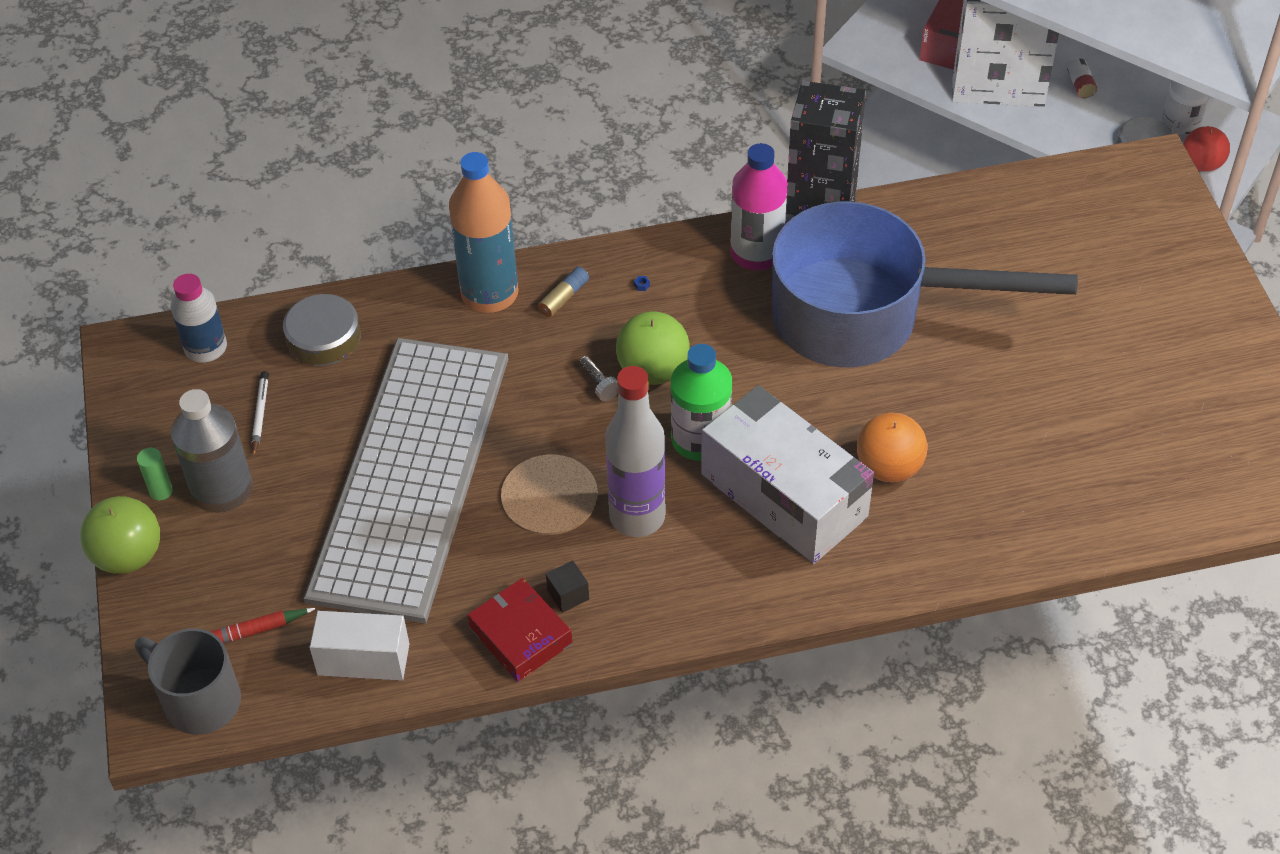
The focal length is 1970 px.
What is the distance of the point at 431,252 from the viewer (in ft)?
11.24

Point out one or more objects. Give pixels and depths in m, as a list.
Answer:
- box [786, 473]: 2.034 m
- keyboard [408, 481]: 2.118 m

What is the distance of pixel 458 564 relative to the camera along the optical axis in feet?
6.80

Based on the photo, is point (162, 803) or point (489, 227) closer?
point (489, 227)

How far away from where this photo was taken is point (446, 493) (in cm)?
210.7

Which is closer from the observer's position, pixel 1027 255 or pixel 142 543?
pixel 142 543

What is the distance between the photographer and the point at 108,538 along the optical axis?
2.02 m

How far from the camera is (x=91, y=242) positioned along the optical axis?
3.46m

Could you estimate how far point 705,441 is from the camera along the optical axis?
2.08 meters

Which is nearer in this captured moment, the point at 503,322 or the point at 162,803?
the point at 503,322

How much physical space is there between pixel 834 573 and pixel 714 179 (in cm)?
158.4

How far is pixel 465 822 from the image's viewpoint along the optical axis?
108.80 inches

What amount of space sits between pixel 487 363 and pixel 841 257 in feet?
1.44

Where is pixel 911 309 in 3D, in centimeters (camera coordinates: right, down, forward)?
(30.3, -13.1, 219.8)

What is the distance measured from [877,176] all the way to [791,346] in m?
1.33

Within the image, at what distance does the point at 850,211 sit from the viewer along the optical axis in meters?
2.26

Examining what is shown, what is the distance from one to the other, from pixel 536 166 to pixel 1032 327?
1485 mm

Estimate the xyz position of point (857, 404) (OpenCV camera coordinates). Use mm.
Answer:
(242, -25, 2192)
